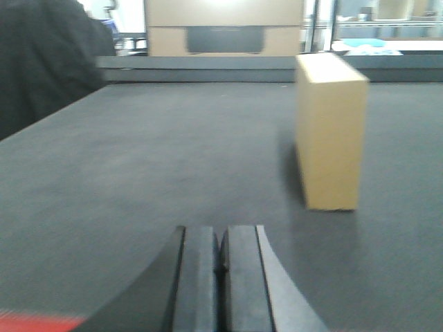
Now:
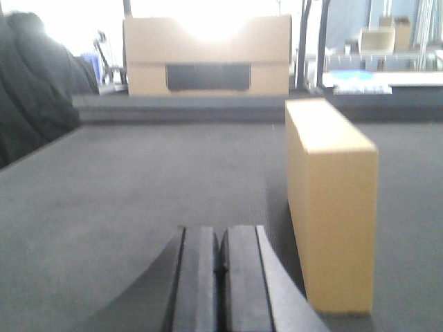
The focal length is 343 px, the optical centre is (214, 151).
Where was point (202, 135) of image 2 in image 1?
[218, 92]
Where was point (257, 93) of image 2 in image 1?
[270, 55]
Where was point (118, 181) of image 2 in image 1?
[146, 127]
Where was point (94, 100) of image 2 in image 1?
[117, 61]
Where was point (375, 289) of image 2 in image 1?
[362, 197]
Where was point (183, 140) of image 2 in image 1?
[201, 96]
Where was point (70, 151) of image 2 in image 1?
[100, 105]
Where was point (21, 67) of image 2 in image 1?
[48, 29]
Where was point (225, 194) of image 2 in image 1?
[240, 136]
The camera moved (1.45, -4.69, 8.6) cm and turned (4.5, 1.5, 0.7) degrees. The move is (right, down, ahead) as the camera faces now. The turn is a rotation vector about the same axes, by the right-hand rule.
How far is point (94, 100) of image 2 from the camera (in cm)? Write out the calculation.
Same point in image 1: (117, 61)
Lens distortion: small
Without the rotation = (117, 61) rotated by (-4.5, -1.5, -0.7) degrees = (108, 90)
Shift in x = 108 − 94 = 14 px
Pixels from centre = 108 − 214 = -106 px
Depth = (focal length × move right − pixels from centre × move ahead) ÷ shift = (343 × 1.45 − (-106) × 8.6) ÷ 14 = (497.35 − (-911.6)) ÷ 14 = 1408.95 ÷ 14 = 100.6 cm
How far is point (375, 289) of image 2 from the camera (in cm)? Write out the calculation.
Same point in image 1: (362, 197)
Lens distortion: small
Without the rotation = (362, 197) rotated by (-4.5, -1.5, -0.7) degrees = (354, 222)
Shift in y = 222 − 289 = -67 px
Pixels from centre = 222 − 151 = 71 px
Depth = (focal length × move down − pixels from centre × move ahead) ÷ shift = (343 × (-4.69) − 71 × 8.6) ÷ (-67) = (-1608.67 − 610.6) ÷ (-67) = -2219.27 ÷ (-67) = 33.1 cm
